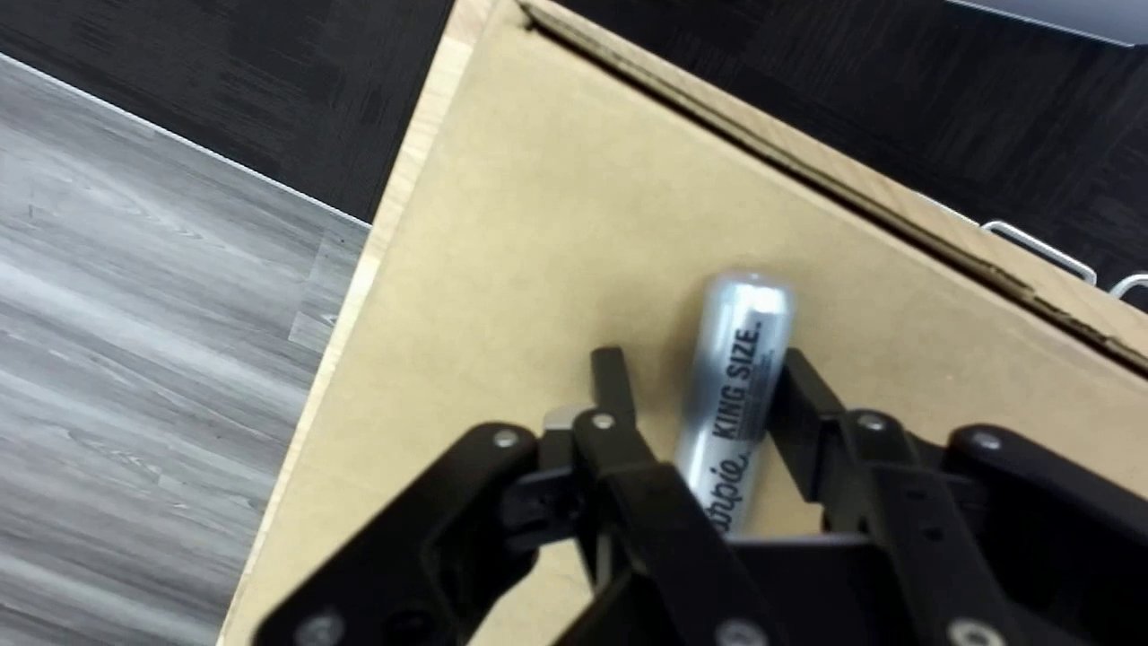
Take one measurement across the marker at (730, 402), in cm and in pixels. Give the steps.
Real size ≈ 1.9 cm
Edge pixels: (690, 395), (768, 409)
Size in the image = √((768 - 690)² + (409 - 395)²) = 79 px
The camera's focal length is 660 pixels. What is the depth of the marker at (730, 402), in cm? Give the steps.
Distance from the camera = focal length × real size / size in the image = 660 × 1.9 / 79 = 15.9 cm
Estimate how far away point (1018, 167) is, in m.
1.10
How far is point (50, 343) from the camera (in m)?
1.24
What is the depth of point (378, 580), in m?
0.09
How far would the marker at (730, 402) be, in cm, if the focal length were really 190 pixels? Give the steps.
Distance from the camera = focal length × real size / size in the image = 190 × 1.9 / 79 = 4.6 cm
